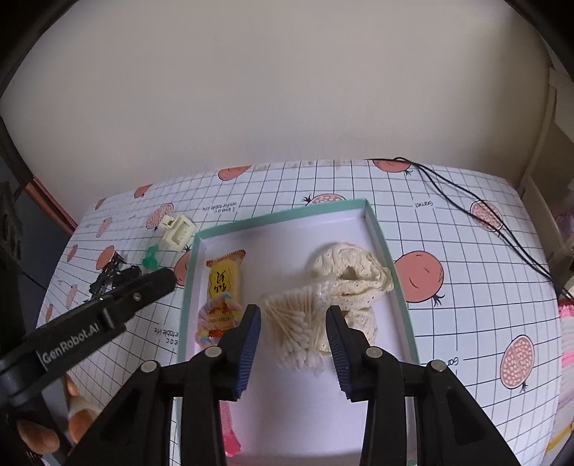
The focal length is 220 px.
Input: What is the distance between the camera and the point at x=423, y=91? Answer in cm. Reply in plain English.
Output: From the viewpoint of this photo, the point at x=423, y=91 is 24.1 centimetres away.
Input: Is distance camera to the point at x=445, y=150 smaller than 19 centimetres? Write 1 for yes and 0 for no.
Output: 0
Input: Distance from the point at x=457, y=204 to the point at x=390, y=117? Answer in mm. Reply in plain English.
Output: distance from the point at x=390, y=117 to the point at x=457, y=204 is roughly 187 millimetres
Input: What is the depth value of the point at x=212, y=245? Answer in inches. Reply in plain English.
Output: The point at x=212, y=245 is at a depth of 11.4 inches.
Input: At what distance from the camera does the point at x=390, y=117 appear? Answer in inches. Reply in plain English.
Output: In camera coordinates, the point at x=390, y=117 has a depth of 12.0 inches.
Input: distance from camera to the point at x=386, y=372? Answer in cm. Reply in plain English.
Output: From the viewpoint of this photo, the point at x=386, y=372 is 6.4 centimetres away.
